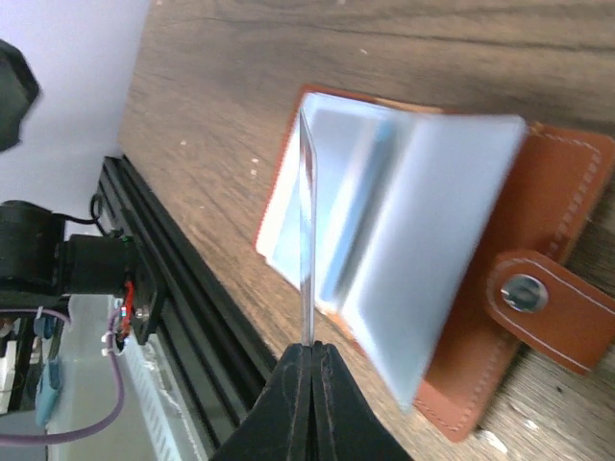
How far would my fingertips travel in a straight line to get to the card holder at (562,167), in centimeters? 8.8 centimeters
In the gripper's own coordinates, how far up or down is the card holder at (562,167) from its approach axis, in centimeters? up by 4.3 centimeters
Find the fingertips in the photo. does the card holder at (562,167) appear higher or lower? higher
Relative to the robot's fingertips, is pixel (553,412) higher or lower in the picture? lower
